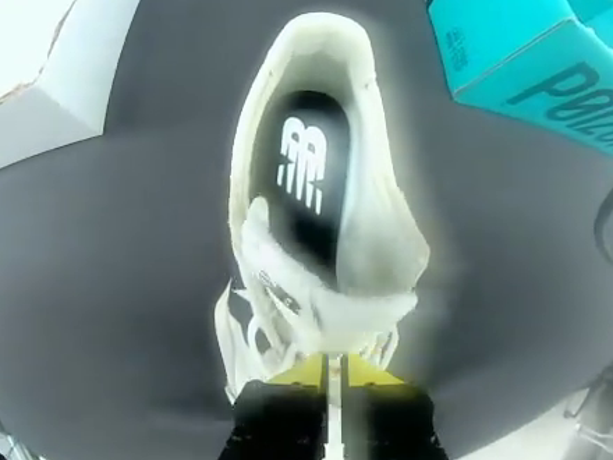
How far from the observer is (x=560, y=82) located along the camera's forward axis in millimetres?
158

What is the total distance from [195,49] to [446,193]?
25.7 centimetres

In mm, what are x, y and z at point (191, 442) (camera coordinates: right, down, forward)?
(-109, 185, 197)

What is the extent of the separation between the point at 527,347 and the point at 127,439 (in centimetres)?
43.6

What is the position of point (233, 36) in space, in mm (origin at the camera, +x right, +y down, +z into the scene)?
(-70, -172, 217)

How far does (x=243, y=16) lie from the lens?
0.218 meters

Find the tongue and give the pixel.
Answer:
[346,318]

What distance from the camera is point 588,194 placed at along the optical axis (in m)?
0.269

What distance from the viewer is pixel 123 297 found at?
0.650 feet

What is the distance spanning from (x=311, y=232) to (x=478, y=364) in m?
0.219

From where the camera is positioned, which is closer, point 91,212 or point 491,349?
point 91,212

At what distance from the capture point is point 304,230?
0.182 meters

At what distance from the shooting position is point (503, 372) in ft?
0.784

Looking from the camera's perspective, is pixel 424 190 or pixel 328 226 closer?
pixel 328 226

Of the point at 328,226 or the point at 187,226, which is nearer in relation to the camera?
the point at 328,226

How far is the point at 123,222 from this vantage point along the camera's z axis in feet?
0.658

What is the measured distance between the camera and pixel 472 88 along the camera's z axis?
0.692 feet

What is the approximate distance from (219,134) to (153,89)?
0.259ft

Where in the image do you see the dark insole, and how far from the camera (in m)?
(308, 180), 0.180 m
